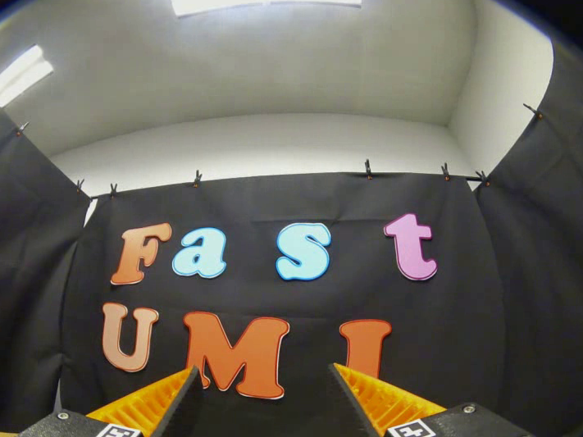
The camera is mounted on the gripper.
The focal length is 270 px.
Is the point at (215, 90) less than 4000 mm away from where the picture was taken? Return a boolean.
true

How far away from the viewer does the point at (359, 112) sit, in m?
about 2.49 m

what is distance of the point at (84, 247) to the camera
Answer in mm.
about 977 mm

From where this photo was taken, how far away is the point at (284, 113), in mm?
about 2576 mm

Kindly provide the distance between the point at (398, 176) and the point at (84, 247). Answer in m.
about 1.49 m

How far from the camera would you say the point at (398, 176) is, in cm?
about 104 cm

